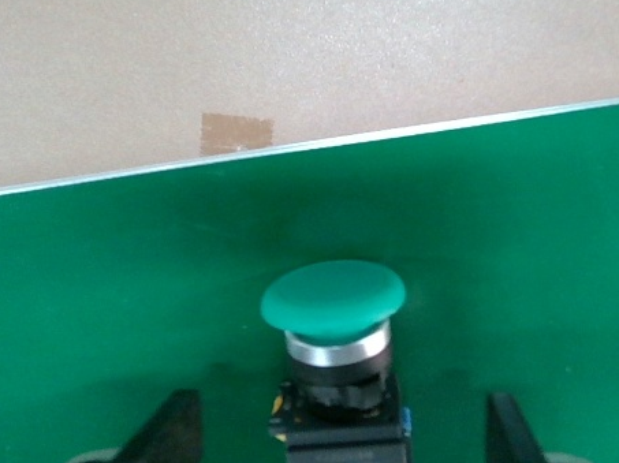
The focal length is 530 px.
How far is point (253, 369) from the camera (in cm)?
16.3
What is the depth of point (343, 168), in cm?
15.2
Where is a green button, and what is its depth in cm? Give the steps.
Position in the image: (332, 302)
Endpoints: (261, 303), (402, 303)
Apparent size = 402 - 261 = 141 px
Real size ≈ 3.8 cm
Depth = focal length · real size / apparent size = 530 · 3.8 / 141 = 14.3 cm
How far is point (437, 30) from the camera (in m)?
0.210
